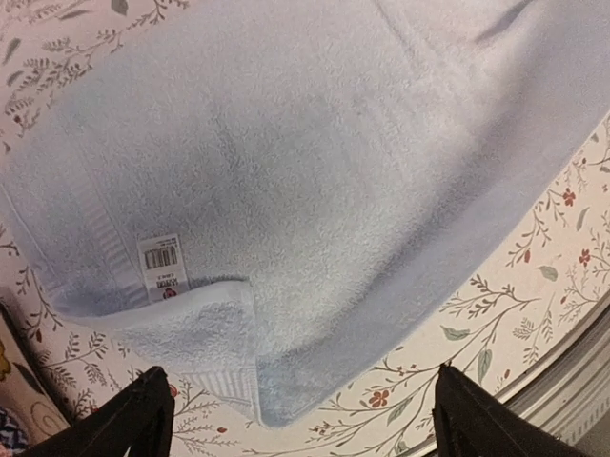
- What distance separates pixel (524, 252) from pixel (310, 292), in millimeters?
= 180
- Pixel (280, 387) from pixel (402, 377), distance, in millimeters?
= 91
- Compute the depth of pixel (280, 387) in camera coordinates. Report lengths in millimeters.
= 213
- Measure how far pixel (400, 307) and pixel (448, 187) are from each other. Report lengths in millimeters.
= 93
- depth of pixel (328, 77)
Report lengths in millimeters.
= 216
- Estimate how far from the lens pixel (310, 292) is. Report lengths in millimeters.
= 215
